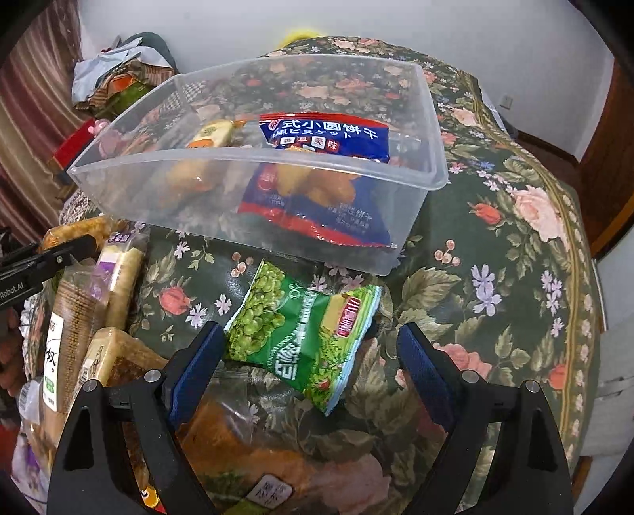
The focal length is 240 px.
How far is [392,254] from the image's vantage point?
0.359ft

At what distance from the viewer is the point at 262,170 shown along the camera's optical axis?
0.080 m

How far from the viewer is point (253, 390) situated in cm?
10.8

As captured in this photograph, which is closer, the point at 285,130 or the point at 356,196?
the point at 356,196

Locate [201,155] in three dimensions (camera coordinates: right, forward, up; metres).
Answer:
(-0.042, 0.081, 0.041)

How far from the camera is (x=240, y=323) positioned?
11.0cm

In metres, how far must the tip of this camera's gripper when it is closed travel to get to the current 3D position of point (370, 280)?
0.042

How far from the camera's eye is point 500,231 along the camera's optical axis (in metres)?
0.118

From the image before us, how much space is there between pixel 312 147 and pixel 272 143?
1.26 inches

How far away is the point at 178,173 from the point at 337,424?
13.7 cm

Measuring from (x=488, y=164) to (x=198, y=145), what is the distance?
24.9cm

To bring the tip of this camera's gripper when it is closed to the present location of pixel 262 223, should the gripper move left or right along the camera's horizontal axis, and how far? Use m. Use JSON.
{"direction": "left", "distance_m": 0.024}

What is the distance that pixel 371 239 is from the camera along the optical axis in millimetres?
103

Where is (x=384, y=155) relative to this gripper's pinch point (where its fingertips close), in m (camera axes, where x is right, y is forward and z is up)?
(0.043, 0.002, 0.101)

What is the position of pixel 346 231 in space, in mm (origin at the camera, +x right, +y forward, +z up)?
(15, 102, 14)

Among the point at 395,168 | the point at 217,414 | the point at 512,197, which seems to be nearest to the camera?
the point at 395,168

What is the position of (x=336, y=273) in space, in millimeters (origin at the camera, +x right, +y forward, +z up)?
(15, 135, -5)

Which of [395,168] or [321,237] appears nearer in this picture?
[395,168]

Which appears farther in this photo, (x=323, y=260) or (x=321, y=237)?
(x=323, y=260)

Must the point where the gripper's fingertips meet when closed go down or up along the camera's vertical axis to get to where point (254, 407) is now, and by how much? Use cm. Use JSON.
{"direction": "down", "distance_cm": 3.4}

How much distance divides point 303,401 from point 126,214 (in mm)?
193

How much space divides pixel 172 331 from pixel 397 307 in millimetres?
131

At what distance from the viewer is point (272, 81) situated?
0.175 meters

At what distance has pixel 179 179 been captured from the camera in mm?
99

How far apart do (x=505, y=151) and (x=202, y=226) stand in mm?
301

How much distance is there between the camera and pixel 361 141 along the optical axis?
129 millimetres

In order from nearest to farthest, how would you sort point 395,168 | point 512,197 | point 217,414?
point 395,168
point 217,414
point 512,197
